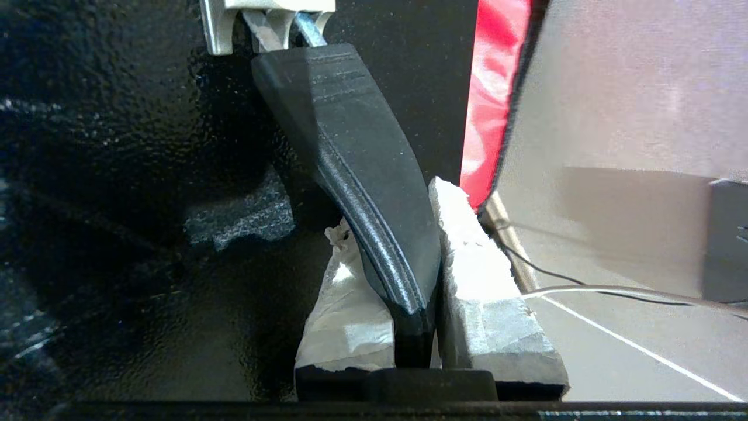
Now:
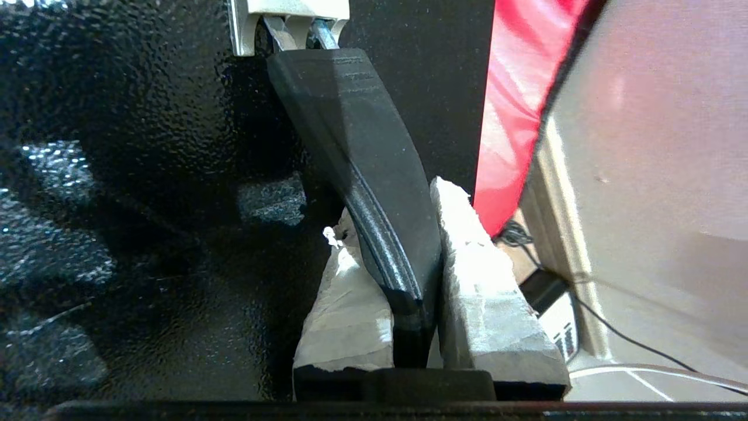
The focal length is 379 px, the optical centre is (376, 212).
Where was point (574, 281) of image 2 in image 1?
[497, 228]
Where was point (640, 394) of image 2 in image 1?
[567, 321]
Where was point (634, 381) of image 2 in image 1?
[562, 311]
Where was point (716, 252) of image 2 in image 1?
[580, 181]
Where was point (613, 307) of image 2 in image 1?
[531, 247]
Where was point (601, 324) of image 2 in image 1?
[527, 265]
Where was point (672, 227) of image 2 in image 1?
[548, 165]
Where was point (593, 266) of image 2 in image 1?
[508, 212]
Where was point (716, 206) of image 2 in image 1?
[570, 142]
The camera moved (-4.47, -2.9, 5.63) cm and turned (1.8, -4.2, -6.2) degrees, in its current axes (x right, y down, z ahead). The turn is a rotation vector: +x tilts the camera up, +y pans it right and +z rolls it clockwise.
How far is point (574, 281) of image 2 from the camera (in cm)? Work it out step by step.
Match in image 1: (497, 228)
Lens distortion: small
Corrected for the turn = (497, 228) rotated by (-1.8, 4.2, 6.2) degrees = (525, 255)
Shift in x = 525 - 574 = -49 px
Pixels from centre = 525 - 376 = 149 px
Depth = (focal length * move right - pixels from centre * move ahead) / shift = (379 * (-4.47) - 149 * 5.63) / (-49) = (-1694.13 - 838.87) / (-49) = -2533 / (-49) = 51.7 cm
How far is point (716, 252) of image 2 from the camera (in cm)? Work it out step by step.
Match in image 1: (580, 181)
Lens distortion: small
Corrected for the turn = (580, 181) rotated by (-1.8, 4.2, 6.2) degrees = (619, 217)
Shift in x = 619 - 716 = -97 px
Pixels from centre = 619 - 376 = 243 px
Depth = (focal length * move right - pixels from centre * move ahead) / shift = (379 * (-4.47) - 243 * 5.63) / (-97) = (-1694.13 - 1368.09) / (-97) = -3062.22 / (-97) = 31.6 cm
